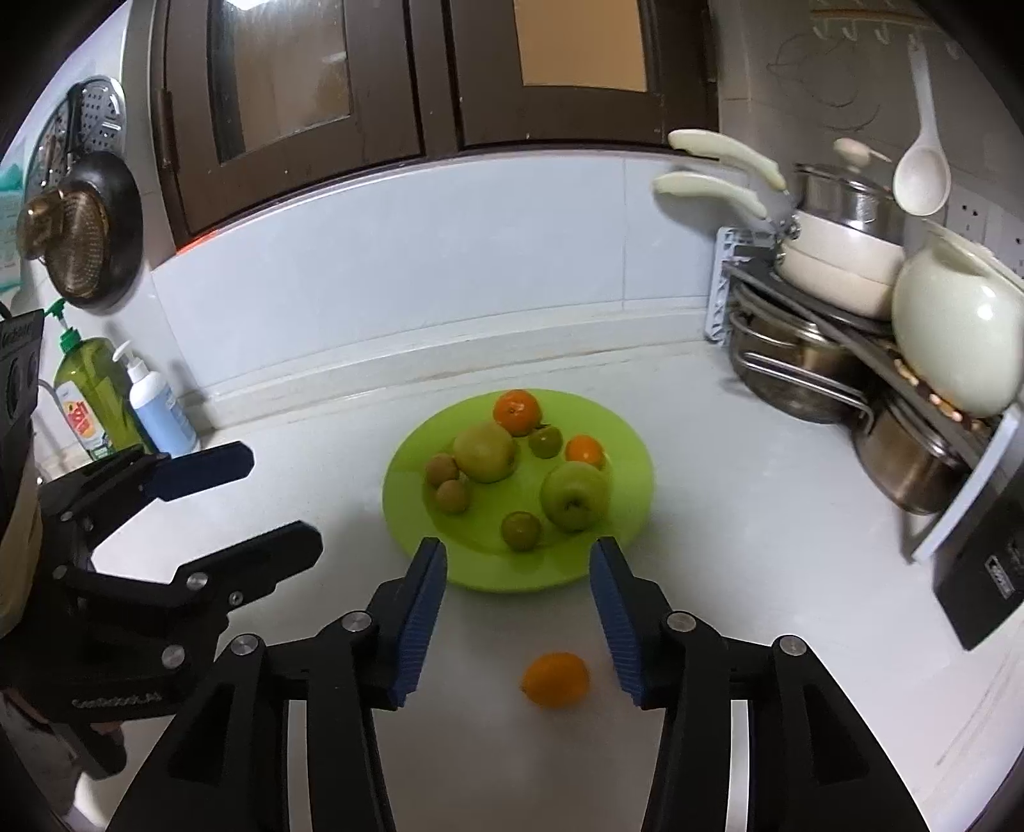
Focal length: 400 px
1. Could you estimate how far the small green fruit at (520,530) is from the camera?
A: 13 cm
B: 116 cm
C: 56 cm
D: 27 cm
D
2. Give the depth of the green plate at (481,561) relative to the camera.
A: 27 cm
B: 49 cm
A
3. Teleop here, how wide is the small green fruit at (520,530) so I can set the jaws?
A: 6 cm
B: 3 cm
B
